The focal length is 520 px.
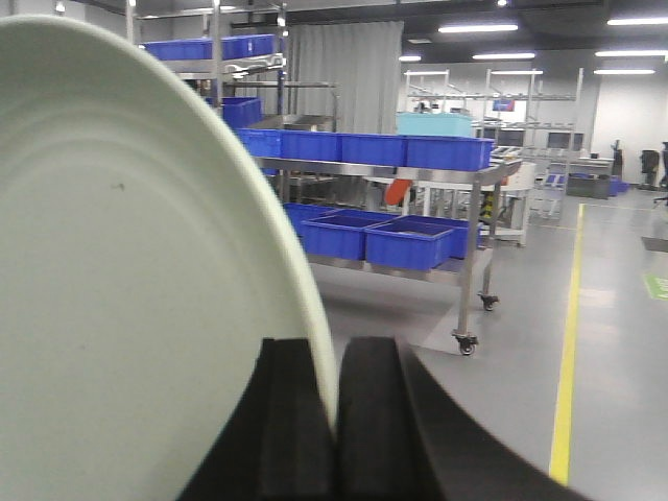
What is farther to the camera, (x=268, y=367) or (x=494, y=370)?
(x=494, y=370)

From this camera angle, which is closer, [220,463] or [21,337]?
[220,463]

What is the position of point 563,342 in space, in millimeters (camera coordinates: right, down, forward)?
(1162, 555, 2633)

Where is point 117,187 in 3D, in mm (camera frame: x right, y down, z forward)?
(-66, -14, 159)

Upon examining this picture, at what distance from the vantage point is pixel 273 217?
0.380 feet

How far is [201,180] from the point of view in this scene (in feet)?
0.465

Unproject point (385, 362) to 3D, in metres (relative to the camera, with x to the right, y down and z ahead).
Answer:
(0.010, 0.025, 0.101)

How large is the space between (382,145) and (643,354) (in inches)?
67.20

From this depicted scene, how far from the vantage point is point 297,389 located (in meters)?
0.093

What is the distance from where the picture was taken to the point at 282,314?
0.129 m

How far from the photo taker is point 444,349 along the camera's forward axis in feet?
7.585

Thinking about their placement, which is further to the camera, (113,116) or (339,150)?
(339,150)

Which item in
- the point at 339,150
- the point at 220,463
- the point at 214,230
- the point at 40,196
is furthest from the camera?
the point at 339,150

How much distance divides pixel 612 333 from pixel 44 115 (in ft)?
10.144

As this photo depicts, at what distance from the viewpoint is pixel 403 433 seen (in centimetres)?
8.4

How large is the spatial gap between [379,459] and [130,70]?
119 mm

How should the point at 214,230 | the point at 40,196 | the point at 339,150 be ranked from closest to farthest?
the point at 214,230
the point at 40,196
the point at 339,150

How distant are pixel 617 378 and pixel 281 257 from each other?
8.458 ft

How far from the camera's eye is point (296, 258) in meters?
0.112

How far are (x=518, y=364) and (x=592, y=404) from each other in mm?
337

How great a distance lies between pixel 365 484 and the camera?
0.075 m

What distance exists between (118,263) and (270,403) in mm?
91

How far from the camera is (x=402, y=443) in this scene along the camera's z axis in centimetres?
8.2
